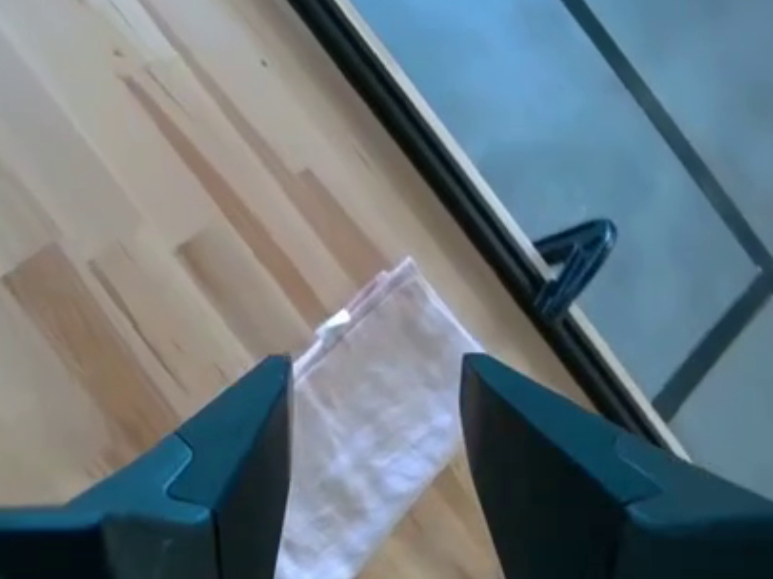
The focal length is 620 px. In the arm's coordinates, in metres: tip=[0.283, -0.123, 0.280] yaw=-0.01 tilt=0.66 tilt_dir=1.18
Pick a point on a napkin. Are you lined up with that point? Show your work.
Napkin: pixel (372, 425)
Where the gripper would land if lowered vertically: (211, 415)
Gap right in the image ≈ 0.105 m
Gap up in the image ≈ -0.005 m
Image right, in the arm's axes = (cos(yaw), sin(yaw)) = (cos(-0.01), sin(-0.01)) = (1.000, -0.010)
Image up, in the arm's axes = (-sin(yaw), cos(yaw)) = (0.010, 1.000)
Move = gap right · image right + gap up · image up = 0.105 · (1.000, -0.010) + (-0.005) · (0.010, 1.000) = (0.105, -0.006) m
New position = tip + move = (0.283, -0.123) + (0.105, -0.006) = (0.388, -0.129) m
Distance to move = √(0.105² + (-0.006)²) = 0.105 m
Lined up (within 0.02 m)? 0.105 ≥ 0.02, so no
